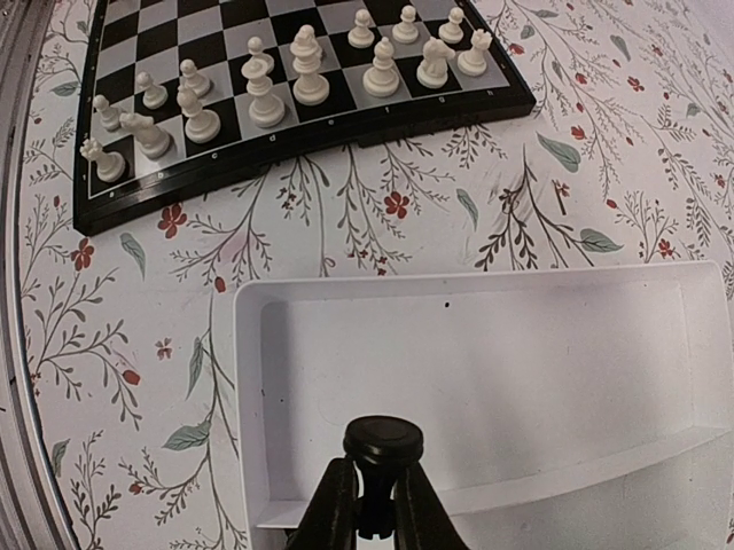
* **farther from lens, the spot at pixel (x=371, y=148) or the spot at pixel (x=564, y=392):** the spot at pixel (x=371, y=148)
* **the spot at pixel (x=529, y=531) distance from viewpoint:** 0.162 m
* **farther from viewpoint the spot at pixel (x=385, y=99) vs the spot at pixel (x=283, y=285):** the spot at pixel (x=385, y=99)
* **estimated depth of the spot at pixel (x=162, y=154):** 0.186 m
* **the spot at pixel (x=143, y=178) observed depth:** 0.182 m
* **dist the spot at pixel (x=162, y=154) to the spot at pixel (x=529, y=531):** 0.281 m
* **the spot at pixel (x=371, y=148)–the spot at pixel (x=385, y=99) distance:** 0.029 m
